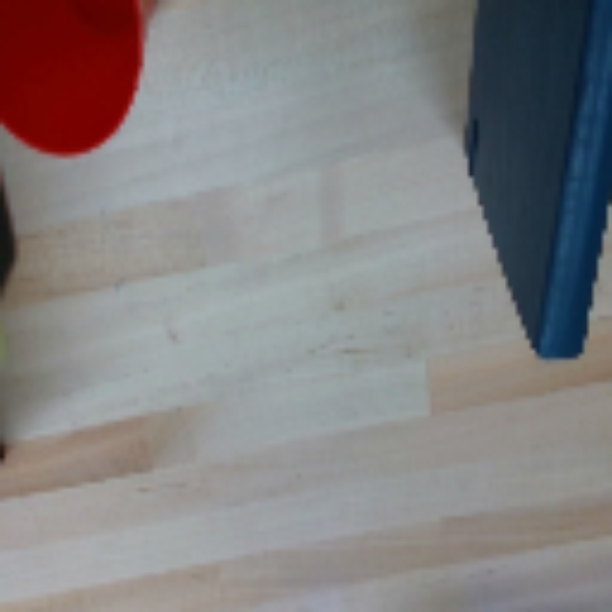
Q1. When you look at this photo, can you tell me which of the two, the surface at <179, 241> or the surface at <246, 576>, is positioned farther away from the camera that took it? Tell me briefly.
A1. Probably the surface at <246, 576>.

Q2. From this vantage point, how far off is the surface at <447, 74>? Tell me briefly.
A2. 32.3 cm from the camera.

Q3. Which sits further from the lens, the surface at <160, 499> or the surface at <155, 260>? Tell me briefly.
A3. the surface at <160, 499>

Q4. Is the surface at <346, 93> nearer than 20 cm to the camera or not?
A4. No.

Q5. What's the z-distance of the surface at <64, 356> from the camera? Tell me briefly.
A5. Depth: 38.0 cm.

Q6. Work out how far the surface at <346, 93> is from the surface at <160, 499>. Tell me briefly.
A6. 25.2 cm or so.

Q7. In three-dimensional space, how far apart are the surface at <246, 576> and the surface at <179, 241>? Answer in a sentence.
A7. That's roughly 21.4 cm.

